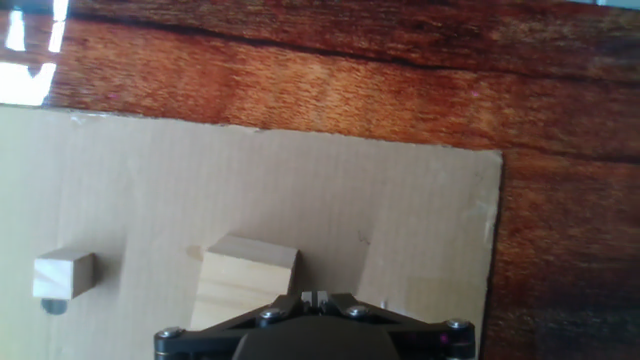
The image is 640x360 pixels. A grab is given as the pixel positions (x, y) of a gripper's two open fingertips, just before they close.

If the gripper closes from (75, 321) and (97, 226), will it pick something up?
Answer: Yes

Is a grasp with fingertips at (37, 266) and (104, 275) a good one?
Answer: Yes

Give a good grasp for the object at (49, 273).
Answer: [[27, 288], [112, 251]]

